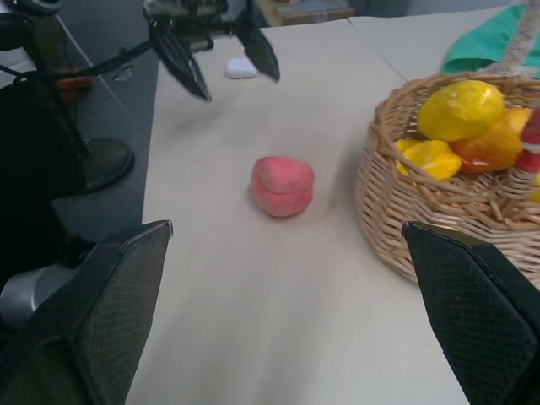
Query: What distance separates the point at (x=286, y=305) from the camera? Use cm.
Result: Its depth is about 26.3 centimeters.
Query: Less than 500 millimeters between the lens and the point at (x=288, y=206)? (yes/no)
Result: yes
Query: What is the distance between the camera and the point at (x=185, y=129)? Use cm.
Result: Estimated at 43.4 centimeters.
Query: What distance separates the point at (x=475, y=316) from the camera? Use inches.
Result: The point at (x=475, y=316) sits about 2.7 inches away.
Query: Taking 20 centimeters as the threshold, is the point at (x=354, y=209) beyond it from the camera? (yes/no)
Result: yes
